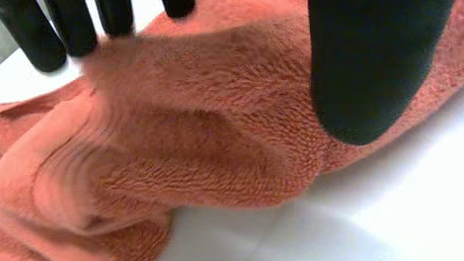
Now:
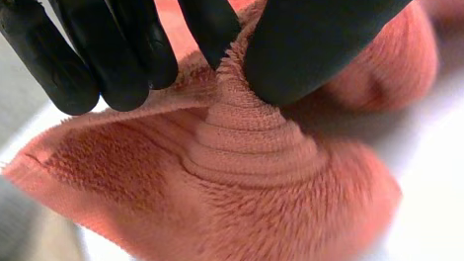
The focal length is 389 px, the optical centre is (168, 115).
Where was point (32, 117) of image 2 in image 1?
out of view
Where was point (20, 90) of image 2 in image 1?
out of view
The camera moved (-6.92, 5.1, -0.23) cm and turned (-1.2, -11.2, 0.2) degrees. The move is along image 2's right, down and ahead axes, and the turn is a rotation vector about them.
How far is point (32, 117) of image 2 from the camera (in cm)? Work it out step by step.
Match in image 1: out of view, so can't triangulate
Estimated depth: about 59.6 cm
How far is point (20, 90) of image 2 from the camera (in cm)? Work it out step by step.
Match in image 1: out of view, so can't triangulate
Estimated depth: about 58.1 cm
